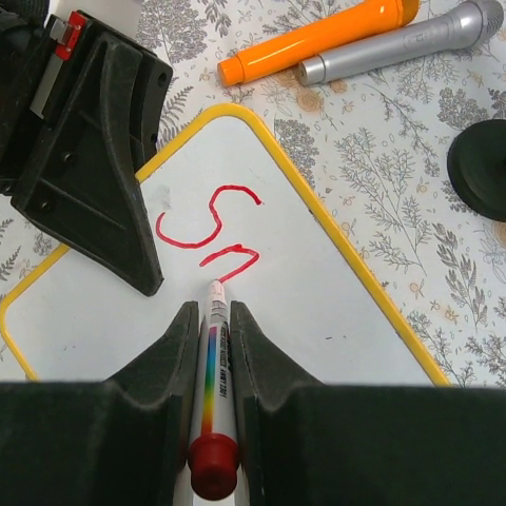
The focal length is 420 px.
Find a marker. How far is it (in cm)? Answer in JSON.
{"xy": [375, 16], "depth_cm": 44.0}
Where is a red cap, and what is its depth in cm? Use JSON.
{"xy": [214, 452], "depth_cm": 7.8}
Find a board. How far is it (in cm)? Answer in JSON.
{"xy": [235, 215], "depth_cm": 19.7}
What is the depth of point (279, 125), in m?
0.439
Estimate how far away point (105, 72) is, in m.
0.180
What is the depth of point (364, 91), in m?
0.457
